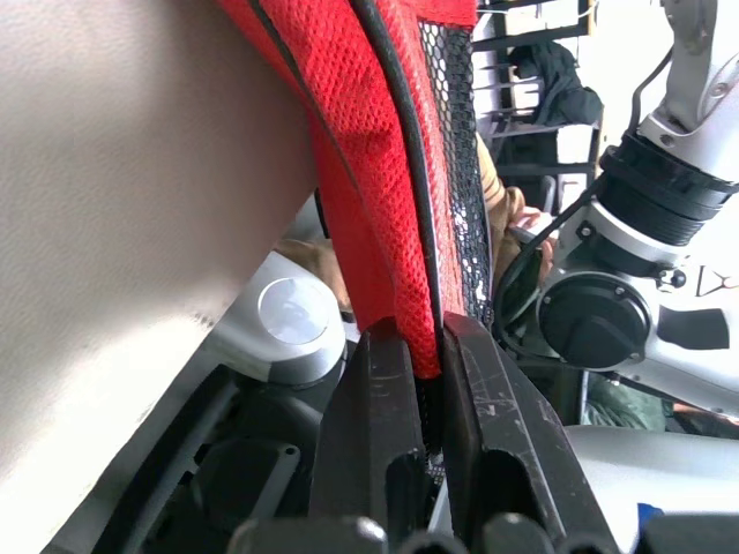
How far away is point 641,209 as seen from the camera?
249 mm

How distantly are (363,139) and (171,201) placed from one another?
6.9cm

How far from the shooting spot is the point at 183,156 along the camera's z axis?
0.118 metres

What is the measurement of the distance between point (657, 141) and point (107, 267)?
255 millimetres

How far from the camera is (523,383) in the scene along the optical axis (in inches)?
2.78

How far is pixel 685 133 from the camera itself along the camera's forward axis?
8.81 inches

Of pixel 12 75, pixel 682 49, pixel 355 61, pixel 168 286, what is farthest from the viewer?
pixel 682 49

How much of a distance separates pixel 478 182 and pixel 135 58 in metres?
0.095

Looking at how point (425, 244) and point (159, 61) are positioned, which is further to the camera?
point (159, 61)

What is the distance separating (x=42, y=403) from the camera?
0.098 m

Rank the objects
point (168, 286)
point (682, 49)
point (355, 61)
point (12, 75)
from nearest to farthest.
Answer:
point (355, 61) < point (12, 75) < point (168, 286) < point (682, 49)

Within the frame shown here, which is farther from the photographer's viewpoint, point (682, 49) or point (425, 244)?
point (682, 49)

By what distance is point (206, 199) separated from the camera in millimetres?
125

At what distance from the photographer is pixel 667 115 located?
23.0 centimetres

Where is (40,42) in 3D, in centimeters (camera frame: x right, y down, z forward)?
(-6.6, -4.8, 9.0)

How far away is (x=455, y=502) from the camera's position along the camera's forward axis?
71 mm

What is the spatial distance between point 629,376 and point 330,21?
0.970ft

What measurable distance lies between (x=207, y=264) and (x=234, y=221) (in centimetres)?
1.5

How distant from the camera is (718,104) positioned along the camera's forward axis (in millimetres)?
209

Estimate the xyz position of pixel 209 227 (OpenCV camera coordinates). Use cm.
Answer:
(-4.5, -1.4, 12.7)

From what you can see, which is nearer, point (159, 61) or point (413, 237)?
point (413, 237)

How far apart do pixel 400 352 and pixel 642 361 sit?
0.843 feet

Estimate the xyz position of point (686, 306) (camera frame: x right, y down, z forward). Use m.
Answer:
(0.190, 0.016, 0.271)
